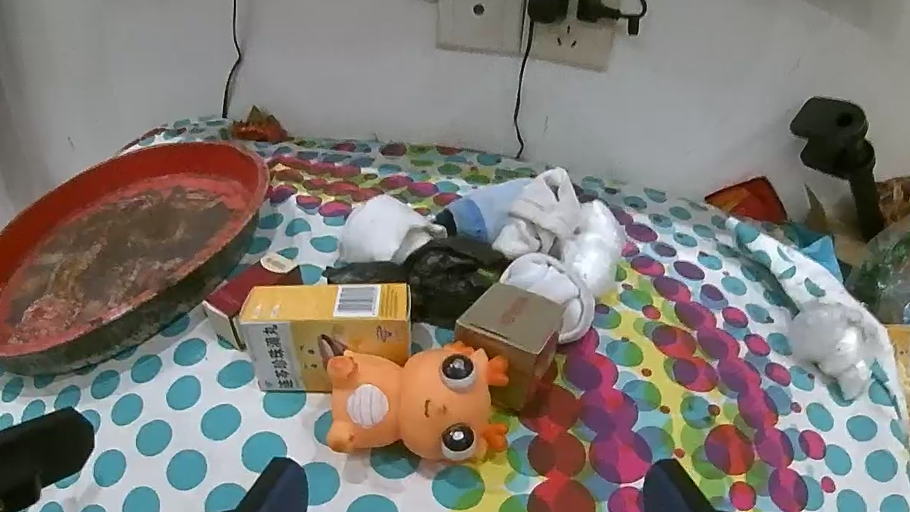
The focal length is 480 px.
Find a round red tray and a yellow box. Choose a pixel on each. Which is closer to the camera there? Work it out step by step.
Round red tray: at (143, 234), depth ≈ 35.8 cm
Yellow box: at (294, 328), depth ≈ 22.0 cm
Compare the depths: 22.0 < 35.8
Closer to the camera: yellow box
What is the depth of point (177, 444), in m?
0.217
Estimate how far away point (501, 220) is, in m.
0.330
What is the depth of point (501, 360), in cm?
22.5
